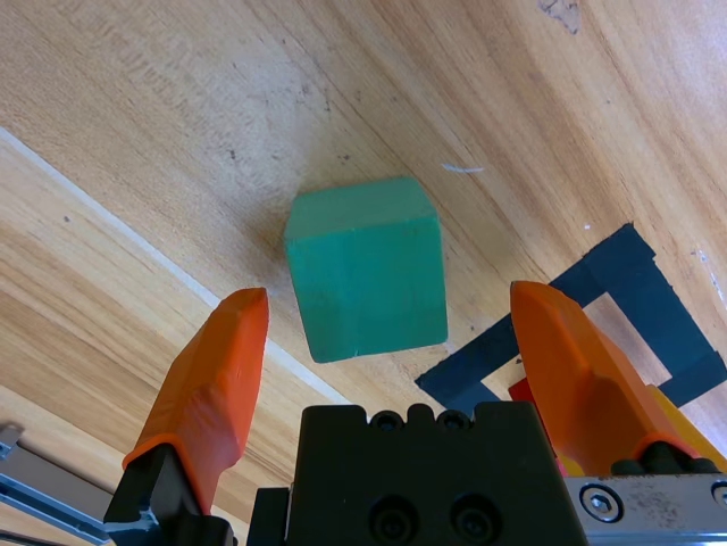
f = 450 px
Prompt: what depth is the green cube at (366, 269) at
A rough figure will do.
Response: 12 centimetres

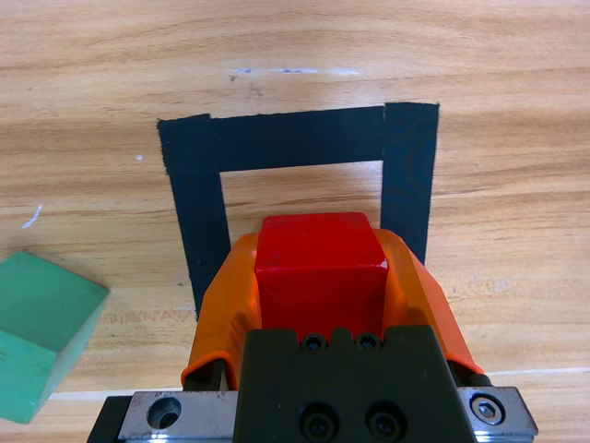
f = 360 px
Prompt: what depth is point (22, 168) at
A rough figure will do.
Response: 14 centimetres

